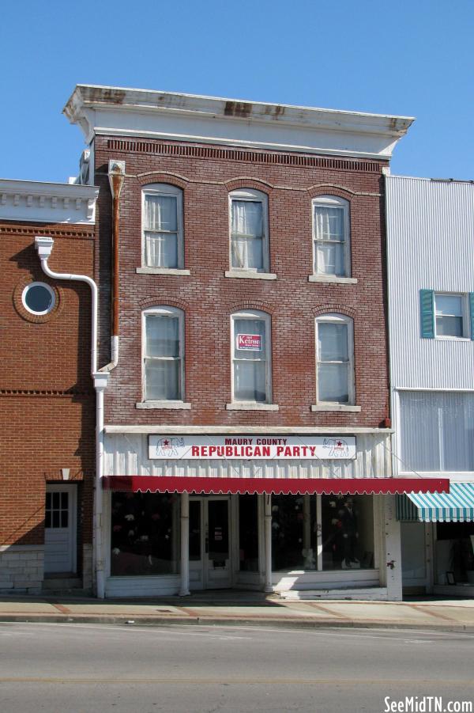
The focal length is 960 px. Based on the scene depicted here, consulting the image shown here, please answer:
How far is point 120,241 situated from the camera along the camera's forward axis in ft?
68.8

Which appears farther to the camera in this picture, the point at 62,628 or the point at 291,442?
the point at 291,442

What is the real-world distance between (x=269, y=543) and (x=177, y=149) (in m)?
9.10

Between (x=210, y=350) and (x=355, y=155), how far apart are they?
611cm

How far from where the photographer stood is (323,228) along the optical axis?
2273 cm

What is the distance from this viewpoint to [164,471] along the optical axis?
67.4 ft

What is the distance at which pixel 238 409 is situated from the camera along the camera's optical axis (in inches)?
840

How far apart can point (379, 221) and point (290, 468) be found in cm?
637

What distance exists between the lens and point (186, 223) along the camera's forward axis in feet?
70.4

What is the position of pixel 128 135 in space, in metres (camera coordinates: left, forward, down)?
(2.42, 21.25, -4.90)

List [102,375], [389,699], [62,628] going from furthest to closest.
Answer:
[102,375] > [62,628] > [389,699]

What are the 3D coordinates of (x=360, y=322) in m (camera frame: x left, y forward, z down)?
(-2.93, 22.64, -0.81)

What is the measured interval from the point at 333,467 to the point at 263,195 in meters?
6.49

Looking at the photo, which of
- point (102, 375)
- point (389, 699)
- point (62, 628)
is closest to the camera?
point (389, 699)

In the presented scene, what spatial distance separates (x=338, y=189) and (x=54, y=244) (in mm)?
6910

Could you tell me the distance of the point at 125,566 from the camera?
20656mm

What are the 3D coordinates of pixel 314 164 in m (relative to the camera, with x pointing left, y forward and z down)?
(-1.85, 22.73, -4.55)

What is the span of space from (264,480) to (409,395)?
5188 millimetres

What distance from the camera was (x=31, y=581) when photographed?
64.3 ft

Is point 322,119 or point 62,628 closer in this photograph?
point 62,628

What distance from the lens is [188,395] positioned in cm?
2103

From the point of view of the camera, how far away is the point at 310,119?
22531 millimetres
